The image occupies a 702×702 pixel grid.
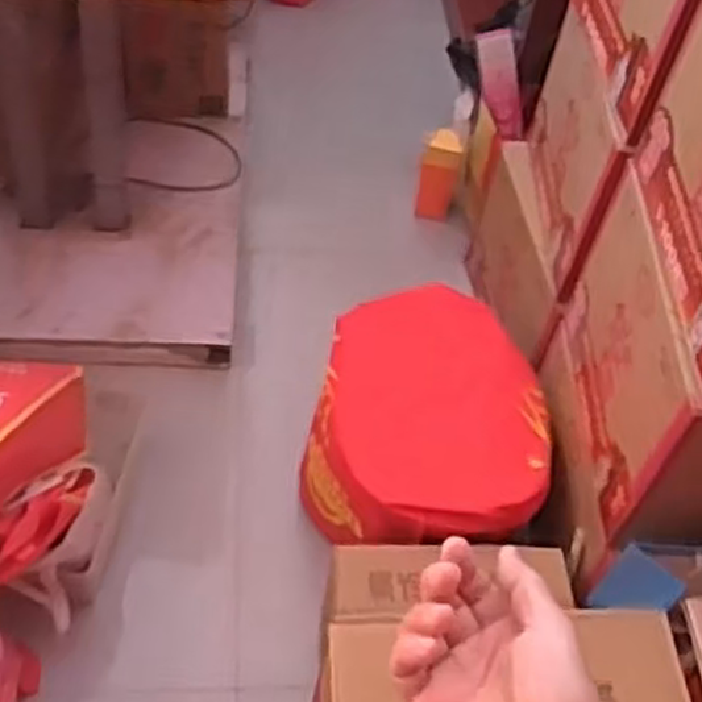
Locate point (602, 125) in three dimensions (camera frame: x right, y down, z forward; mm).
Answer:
(341, -305, 1347)

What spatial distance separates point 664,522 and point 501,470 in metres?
0.24

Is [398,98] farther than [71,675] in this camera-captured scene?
Yes

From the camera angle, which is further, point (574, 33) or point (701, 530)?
point (574, 33)

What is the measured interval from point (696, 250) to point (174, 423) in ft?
3.19

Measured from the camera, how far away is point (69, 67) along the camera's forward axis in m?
1.61

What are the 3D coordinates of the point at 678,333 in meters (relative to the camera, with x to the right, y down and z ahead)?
(0.354, -0.020, 1.103)

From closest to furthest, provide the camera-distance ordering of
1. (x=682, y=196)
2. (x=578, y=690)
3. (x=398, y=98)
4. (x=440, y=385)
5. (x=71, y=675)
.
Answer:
(x=578, y=690), (x=682, y=196), (x=440, y=385), (x=71, y=675), (x=398, y=98)

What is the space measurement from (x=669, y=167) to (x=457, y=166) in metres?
0.87

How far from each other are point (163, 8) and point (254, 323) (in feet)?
2.77

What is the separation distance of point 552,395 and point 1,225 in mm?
1025

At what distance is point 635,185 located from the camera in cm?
123.7

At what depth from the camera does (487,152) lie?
1.87 m

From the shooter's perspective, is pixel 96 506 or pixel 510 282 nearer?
pixel 96 506

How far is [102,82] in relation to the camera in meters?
1.63

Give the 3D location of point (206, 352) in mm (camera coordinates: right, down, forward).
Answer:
(-252, 1, 1754)

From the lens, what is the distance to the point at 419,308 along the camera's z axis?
4.787 ft

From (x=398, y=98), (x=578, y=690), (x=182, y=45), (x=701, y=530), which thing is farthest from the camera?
(x=398, y=98)

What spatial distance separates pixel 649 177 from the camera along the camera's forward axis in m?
1.19

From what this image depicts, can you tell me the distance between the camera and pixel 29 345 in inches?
68.24

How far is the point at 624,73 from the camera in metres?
1.27

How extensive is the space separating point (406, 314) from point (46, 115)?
28.98 inches

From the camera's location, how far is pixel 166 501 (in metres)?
1.74
